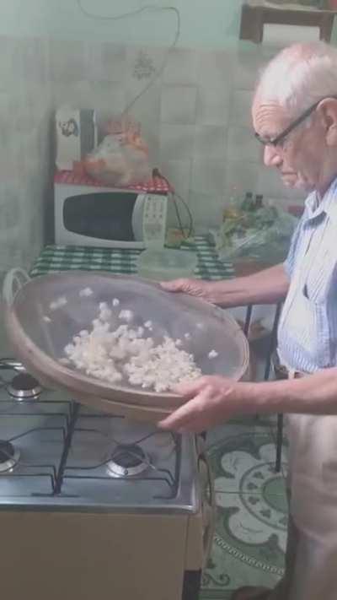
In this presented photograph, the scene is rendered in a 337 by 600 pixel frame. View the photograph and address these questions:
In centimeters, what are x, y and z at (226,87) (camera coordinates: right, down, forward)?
(21, -79, 226)

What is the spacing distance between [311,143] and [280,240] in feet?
3.71

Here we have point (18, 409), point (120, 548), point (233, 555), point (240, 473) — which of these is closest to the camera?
point (120, 548)

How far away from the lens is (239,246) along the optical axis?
2137 mm

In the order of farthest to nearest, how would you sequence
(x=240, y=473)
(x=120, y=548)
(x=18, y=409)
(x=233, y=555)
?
(x=240, y=473) → (x=233, y=555) → (x=18, y=409) → (x=120, y=548)

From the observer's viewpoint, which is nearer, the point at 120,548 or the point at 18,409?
the point at 120,548

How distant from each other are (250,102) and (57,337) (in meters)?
1.52

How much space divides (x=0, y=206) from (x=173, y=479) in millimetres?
865

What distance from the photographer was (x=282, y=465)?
6.91 ft

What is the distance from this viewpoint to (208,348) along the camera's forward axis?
1130 mm

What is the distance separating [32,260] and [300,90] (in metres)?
1.25

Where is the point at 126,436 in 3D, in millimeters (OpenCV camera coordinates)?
(-72, 236, 1057)

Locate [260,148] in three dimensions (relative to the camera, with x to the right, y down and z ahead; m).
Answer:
(0.35, -0.58, 2.34)

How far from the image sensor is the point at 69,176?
215cm

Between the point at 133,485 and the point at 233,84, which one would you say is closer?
the point at 133,485

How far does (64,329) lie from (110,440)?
220 mm

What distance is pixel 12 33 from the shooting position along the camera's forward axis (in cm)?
162

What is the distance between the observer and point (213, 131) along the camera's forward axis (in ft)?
7.58

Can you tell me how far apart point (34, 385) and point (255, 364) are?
43.5 inches

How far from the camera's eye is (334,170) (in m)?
1.06

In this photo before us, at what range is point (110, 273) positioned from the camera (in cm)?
129

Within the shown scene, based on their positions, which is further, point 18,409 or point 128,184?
point 128,184

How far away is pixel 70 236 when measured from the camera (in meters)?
2.18
